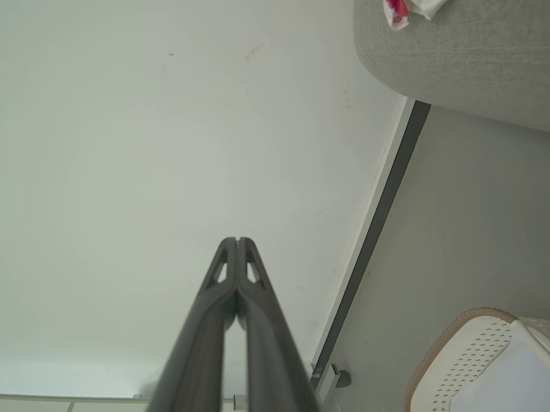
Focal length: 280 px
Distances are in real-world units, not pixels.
[request] I want to know how far the point at (x=538, y=90) is from the point at (x=373, y=305).
[reply] 0.763 metres
[request] If you measured straight from the point at (x=88, y=387) to the point at (x=74, y=329) with a ruler, what would you get?
[reply] 0.344 metres
[request] depth from camera for the point at (x=483, y=263)
[reply] 0.546 metres
[request] What distance is the point at (x=88, y=387) from the camera at?
[reply] 0.960 metres
[request] How far does the point at (x=273, y=153) sit from the point at (x=483, y=263)?
[reply] 0.480 metres
[request] Which of the two, the point at (x=373, y=305) or the point at (x=538, y=90), is further from the camera?
[reply] the point at (x=373, y=305)
